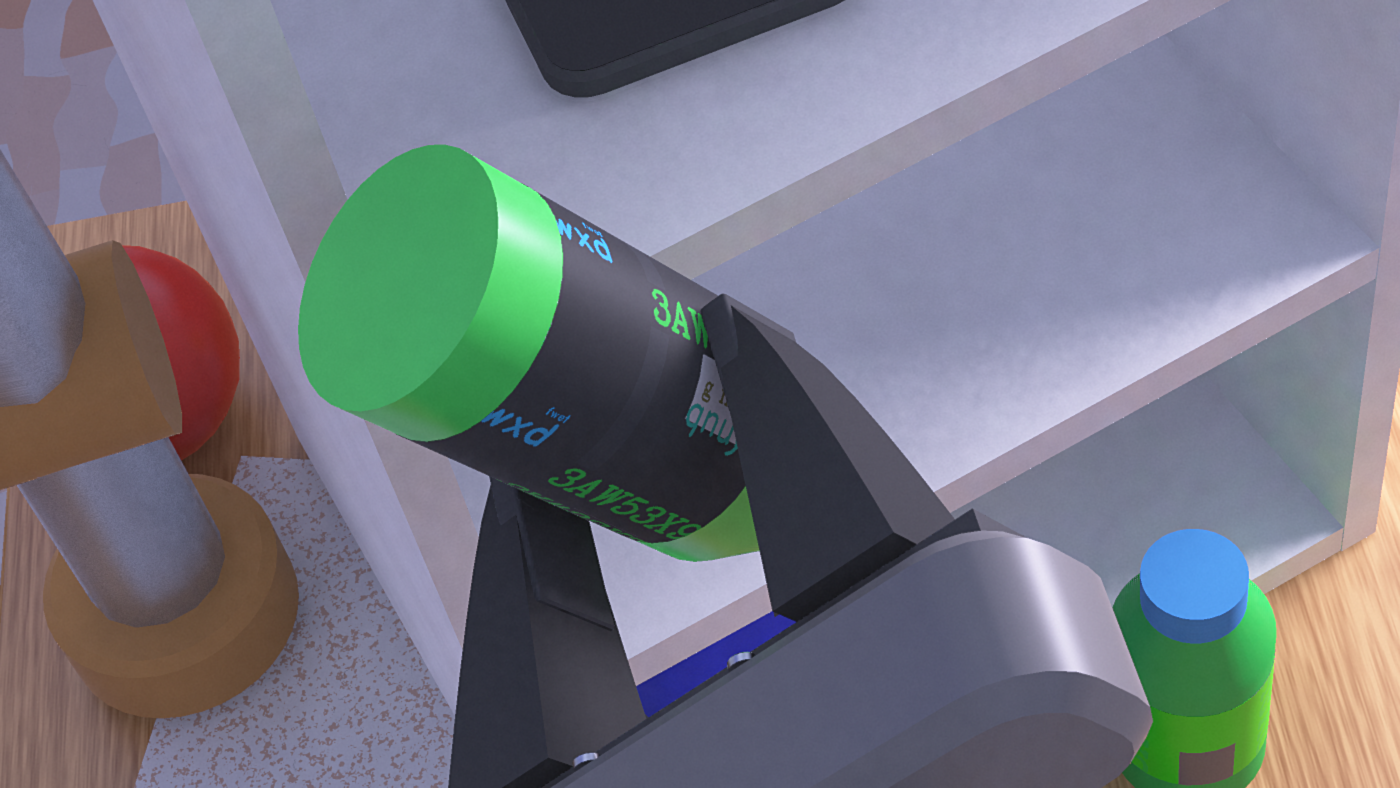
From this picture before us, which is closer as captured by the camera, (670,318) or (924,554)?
(924,554)

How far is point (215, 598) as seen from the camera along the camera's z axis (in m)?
0.80

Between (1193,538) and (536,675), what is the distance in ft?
1.06

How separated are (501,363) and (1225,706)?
371 millimetres

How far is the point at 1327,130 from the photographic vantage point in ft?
2.19

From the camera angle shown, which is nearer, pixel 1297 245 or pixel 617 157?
pixel 617 157

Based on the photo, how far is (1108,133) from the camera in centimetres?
71.1

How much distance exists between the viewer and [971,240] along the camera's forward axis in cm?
69.5

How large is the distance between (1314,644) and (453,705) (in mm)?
274

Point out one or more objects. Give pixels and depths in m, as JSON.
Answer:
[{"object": "bottle", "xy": [1199, 662], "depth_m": 0.693}]

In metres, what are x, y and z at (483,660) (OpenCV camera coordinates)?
(-0.038, 0.047, 0.429)

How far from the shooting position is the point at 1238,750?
72.8 cm

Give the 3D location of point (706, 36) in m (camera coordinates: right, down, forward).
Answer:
(0.001, -0.080, 0.549)

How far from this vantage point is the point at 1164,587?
687mm

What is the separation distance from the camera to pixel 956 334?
0.68 m

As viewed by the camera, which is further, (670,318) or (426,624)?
(426,624)

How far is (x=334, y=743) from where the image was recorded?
31.72 inches

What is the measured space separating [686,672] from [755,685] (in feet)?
1.16
